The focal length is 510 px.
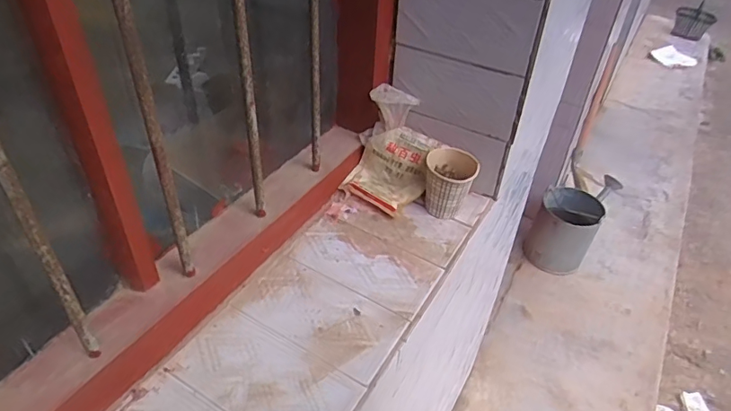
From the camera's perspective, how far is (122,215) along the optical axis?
0.451 m

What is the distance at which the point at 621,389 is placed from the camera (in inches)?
64.94

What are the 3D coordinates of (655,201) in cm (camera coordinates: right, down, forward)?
(131.3, -1.8, 229.0)

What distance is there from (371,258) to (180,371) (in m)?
0.260

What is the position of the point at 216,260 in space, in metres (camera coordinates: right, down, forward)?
(-0.168, 0.062, 0.571)

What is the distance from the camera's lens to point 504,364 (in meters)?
1.632

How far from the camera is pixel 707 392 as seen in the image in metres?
1.767

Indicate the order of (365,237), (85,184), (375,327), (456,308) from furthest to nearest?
(456,308) → (365,237) → (375,327) → (85,184)

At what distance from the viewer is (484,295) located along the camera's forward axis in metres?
1.109

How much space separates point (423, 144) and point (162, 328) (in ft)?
1.360

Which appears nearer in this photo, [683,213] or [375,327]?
[375,327]

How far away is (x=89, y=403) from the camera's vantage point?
0.476 m

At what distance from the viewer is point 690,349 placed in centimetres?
189.1

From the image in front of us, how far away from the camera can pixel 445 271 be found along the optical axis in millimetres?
642

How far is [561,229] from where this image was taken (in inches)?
73.56

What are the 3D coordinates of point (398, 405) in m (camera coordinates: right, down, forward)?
(0.071, 0.435, 1.101)

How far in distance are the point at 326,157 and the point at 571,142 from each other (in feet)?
4.841

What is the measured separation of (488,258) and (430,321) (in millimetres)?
180

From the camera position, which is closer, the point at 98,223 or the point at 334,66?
the point at 98,223

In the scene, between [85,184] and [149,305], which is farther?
[149,305]

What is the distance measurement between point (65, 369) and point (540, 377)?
1497 millimetres

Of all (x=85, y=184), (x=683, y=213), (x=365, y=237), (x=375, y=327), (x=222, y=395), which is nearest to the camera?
(x=85, y=184)

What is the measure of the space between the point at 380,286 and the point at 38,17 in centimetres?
43.0
